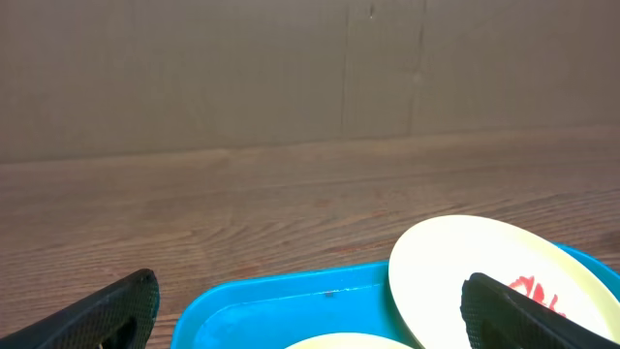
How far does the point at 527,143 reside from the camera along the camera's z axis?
2.026 ft

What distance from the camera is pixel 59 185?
488mm

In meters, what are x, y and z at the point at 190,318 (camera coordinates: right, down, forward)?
(-0.102, 0.121, 0.265)

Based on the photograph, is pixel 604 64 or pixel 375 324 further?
pixel 604 64

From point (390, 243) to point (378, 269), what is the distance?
0.204 ft

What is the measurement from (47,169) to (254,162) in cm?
35.5

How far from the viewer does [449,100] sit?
642 millimetres

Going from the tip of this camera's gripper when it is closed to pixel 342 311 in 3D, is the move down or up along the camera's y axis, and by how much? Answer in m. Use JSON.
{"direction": "down", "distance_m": 0.089}

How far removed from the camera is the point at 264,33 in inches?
20.98

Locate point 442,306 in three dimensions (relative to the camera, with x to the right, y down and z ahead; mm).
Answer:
(115, 115, 273)

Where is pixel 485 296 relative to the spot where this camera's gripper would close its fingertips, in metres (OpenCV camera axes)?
(0.048, -0.001, -0.011)

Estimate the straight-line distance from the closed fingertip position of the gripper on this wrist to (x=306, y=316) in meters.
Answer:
0.205

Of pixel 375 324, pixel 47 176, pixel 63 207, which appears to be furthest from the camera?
pixel 47 176

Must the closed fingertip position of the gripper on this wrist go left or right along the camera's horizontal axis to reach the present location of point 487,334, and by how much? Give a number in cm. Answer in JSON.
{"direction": "right", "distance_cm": 4.8}

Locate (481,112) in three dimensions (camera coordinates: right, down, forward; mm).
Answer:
(364, -133, 667)

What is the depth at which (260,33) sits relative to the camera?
1.745 feet

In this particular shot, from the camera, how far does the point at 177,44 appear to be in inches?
20.39

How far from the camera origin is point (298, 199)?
450 mm

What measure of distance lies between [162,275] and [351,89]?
1.466 ft

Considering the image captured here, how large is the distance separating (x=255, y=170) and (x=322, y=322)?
1.010ft

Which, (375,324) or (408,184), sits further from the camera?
(408,184)

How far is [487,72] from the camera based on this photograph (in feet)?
2.067

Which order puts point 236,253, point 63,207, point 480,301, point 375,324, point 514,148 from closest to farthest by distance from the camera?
1. point 480,301
2. point 375,324
3. point 236,253
4. point 63,207
5. point 514,148

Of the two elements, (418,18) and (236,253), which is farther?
(418,18)

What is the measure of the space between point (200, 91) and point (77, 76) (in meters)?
0.195

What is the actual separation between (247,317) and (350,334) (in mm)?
96

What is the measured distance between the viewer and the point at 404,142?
62.3 cm
